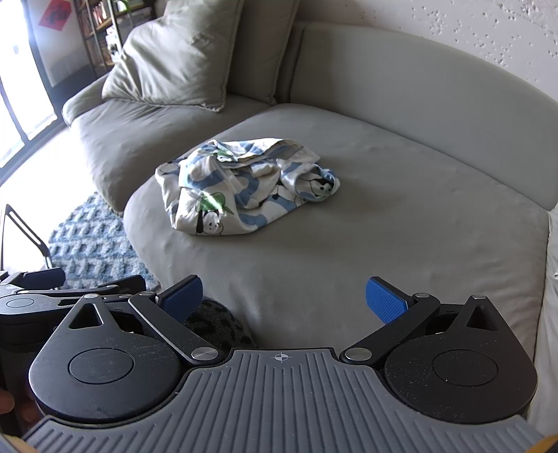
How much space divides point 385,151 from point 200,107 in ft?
1.827

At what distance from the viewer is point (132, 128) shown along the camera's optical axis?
678 millimetres

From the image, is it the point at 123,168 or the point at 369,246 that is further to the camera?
the point at 123,168

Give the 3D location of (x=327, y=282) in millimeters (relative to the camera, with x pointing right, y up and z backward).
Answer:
(51, -74, -333)

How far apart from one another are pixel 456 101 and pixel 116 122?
3.533ft

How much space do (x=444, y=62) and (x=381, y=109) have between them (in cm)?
22.8

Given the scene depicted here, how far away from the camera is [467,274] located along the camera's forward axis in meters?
0.325

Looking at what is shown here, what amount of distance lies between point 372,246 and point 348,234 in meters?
0.041

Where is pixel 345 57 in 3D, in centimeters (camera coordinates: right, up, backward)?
(16.2, 47.6, -61.1)

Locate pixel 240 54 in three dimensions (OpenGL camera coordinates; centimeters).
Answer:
(-14.6, 52.6, -66.5)

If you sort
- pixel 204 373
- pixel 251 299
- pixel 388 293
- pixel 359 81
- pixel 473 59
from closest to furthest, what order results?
pixel 204 373
pixel 388 293
pixel 251 299
pixel 473 59
pixel 359 81

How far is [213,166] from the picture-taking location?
1.220 ft

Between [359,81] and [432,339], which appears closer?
[432,339]

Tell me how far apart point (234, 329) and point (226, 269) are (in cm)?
9.9

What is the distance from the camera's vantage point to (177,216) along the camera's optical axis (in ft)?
1.242

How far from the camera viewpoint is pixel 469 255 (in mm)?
347

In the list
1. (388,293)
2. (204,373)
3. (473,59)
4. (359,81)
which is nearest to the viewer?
(204,373)

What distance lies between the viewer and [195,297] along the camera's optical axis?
121 millimetres

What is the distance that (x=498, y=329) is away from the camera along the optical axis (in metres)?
0.060

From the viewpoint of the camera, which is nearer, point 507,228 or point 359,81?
point 507,228

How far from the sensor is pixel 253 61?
67.1 cm

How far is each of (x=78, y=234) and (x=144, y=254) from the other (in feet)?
2.715

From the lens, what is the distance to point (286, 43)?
0.657 metres
